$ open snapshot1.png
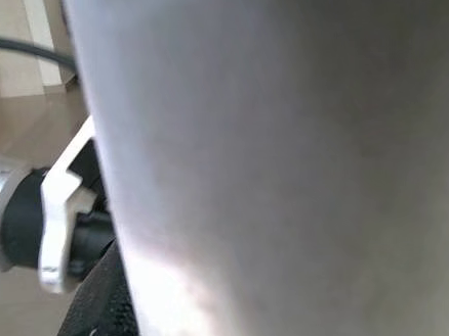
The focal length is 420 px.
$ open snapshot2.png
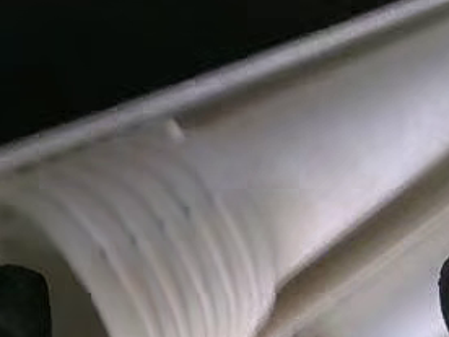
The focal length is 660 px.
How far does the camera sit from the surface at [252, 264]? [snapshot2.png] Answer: 11.1 centimetres
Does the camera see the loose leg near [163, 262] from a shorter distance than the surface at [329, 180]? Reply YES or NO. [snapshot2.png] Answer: YES
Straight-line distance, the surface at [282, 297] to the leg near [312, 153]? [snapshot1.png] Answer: 2.1 centimetres
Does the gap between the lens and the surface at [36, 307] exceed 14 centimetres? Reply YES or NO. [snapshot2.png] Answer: NO
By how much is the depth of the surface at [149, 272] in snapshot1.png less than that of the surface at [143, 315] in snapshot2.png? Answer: 3.7 centimetres
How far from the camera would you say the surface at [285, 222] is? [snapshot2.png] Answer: 11.7 centimetres
